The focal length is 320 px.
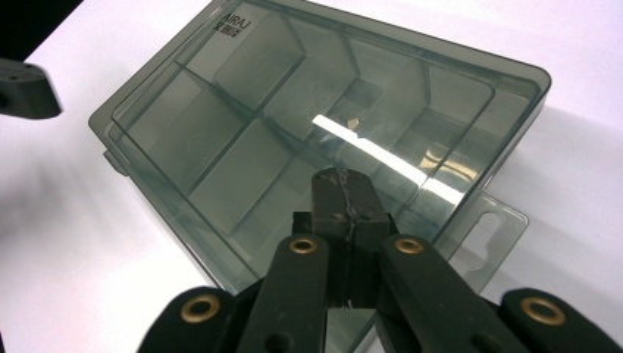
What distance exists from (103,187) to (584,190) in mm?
300

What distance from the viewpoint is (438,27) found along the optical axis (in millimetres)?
192

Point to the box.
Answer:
(294,116)

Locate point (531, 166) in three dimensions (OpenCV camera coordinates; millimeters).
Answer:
(98, -4, 142)

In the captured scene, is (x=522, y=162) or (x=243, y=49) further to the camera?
(x=243, y=49)

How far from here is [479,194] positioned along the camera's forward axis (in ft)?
0.362

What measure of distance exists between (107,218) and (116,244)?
0.087ft

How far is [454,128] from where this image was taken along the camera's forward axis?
0.522ft

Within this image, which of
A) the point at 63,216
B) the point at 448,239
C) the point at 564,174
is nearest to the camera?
the point at 448,239

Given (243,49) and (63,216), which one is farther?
(63,216)

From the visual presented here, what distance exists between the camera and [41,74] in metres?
0.158

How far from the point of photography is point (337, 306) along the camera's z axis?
0.278 feet

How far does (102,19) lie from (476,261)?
18.17 inches

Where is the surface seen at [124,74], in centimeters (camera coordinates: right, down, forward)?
(-18.2, -9.9, 30.9)

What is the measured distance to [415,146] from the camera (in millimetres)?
163

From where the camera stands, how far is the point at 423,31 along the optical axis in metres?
0.194

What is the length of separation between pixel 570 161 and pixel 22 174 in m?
0.422

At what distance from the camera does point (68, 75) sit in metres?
0.351
